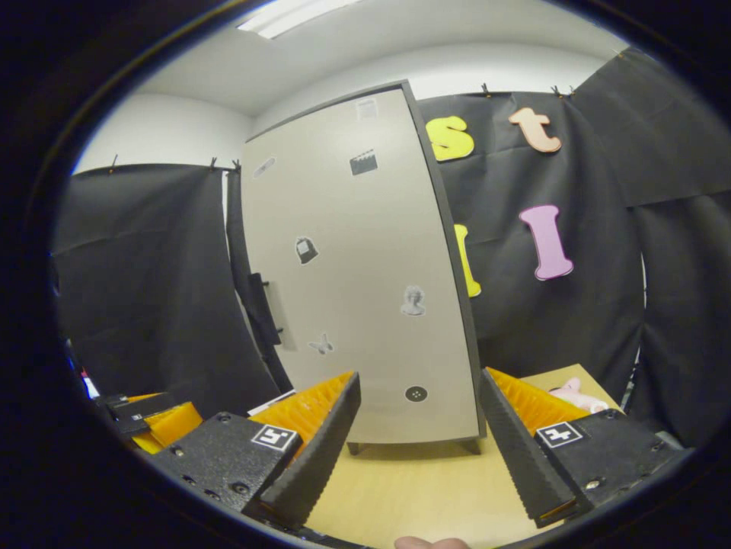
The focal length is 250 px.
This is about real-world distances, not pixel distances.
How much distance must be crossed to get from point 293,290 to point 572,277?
882 millimetres

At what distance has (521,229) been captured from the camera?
28.30 inches

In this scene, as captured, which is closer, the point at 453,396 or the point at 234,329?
the point at 453,396

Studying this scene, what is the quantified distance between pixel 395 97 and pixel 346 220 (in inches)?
10.99

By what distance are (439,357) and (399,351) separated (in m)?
0.066

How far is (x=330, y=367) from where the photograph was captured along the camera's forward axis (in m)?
0.413

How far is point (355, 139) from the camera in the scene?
13.99 inches

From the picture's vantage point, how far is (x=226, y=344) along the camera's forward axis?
3.120 ft

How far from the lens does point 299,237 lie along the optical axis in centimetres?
39.8

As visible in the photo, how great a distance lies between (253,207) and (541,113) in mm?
1149

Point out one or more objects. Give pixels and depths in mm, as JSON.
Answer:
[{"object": "cabinet door", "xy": [365, 267], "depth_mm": 371}]

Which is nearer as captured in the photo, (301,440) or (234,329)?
(301,440)

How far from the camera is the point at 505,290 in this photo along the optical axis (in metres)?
0.752

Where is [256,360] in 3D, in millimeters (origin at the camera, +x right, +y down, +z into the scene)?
(-570, 470, 1070)

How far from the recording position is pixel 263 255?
1.389 ft

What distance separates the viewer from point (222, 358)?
902mm

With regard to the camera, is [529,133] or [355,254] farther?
[529,133]

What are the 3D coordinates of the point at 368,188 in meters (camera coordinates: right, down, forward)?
(0.000, -0.150, 0.357)
